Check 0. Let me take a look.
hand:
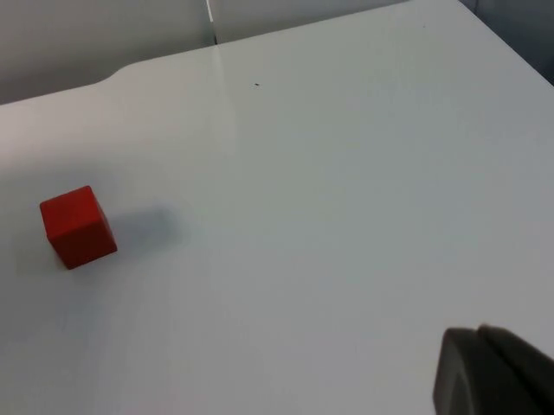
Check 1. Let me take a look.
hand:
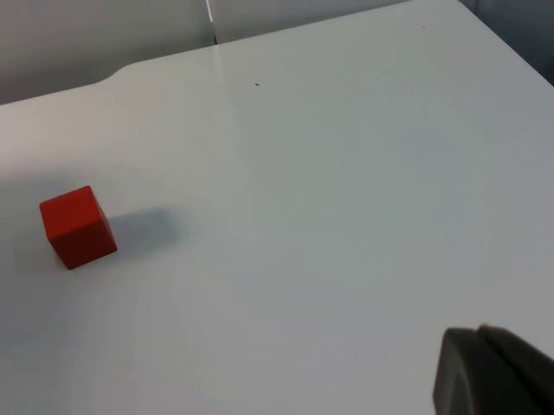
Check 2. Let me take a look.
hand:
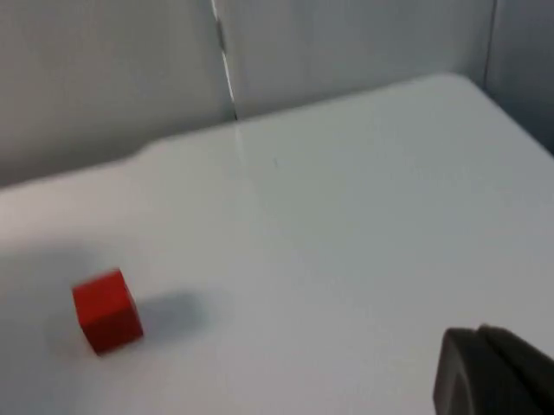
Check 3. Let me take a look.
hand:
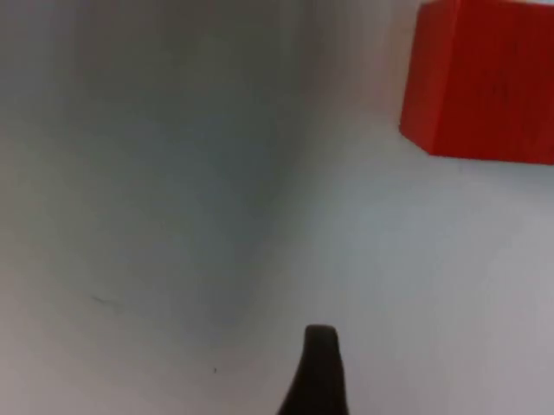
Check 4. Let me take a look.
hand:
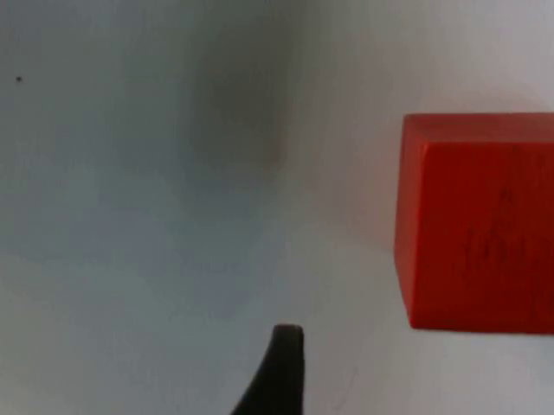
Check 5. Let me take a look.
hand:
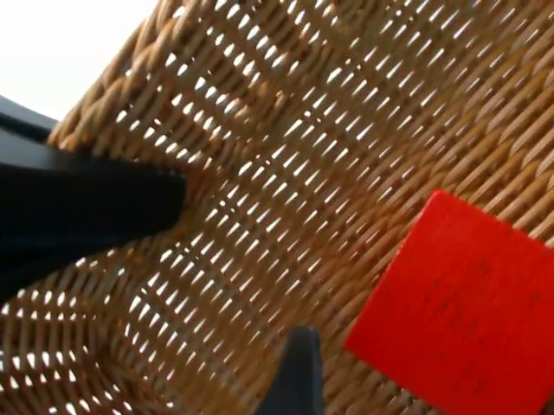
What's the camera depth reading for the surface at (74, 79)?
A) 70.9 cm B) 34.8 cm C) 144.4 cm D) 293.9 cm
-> B
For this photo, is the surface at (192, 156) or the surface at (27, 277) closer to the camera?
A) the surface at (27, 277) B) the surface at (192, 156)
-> A
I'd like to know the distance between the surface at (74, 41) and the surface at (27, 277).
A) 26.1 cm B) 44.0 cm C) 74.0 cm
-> A
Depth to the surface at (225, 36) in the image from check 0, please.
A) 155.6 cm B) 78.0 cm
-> B
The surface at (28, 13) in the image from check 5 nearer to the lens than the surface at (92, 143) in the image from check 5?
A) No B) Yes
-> A
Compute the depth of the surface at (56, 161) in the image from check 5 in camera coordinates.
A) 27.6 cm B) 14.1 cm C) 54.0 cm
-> B
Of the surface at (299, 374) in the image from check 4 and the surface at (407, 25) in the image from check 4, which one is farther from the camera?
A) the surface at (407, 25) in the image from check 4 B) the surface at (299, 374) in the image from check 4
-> A
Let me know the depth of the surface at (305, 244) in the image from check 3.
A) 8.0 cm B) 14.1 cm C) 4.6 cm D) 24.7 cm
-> D
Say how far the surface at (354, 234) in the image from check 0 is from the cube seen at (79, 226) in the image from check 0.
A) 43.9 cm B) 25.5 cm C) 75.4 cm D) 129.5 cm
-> B
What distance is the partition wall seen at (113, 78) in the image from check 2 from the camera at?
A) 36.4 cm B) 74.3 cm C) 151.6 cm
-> B
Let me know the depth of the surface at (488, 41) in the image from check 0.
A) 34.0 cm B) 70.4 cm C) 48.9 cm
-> B
